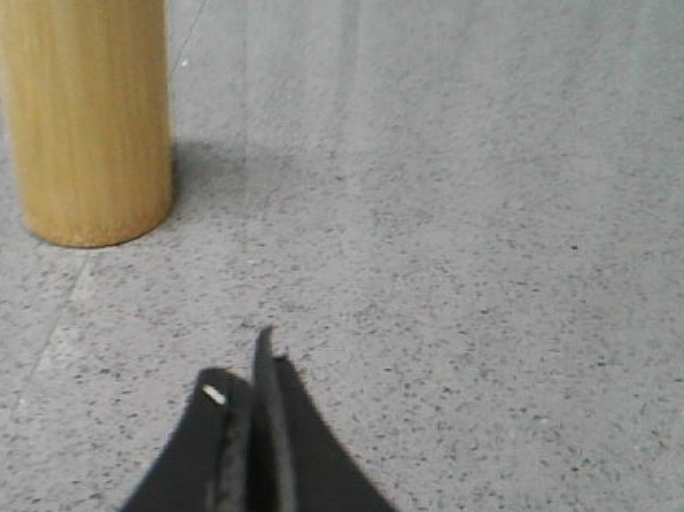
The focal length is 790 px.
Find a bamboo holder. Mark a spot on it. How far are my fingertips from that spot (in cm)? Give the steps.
Where the fingertips would meet: pixel (253, 425), depth ≈ 11.7 cm
Bamboo holder: pixel (74, 5), depth ≈ 32.7 cm
Forward = object depth - fingertip depth = 32.7 - 11.7 = 21.0 cm
Right of the fingertips ≈ -6.8 cm
Down from the fingertips ≈ -11.5 cm
Straight-line distance = √(forward² + right² + down²) = √(21.0² + (-6.8)² + (-11.5)²) = 24.9 cm
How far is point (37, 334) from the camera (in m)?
0.340
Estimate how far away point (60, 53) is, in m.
0.336
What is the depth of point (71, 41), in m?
0.334
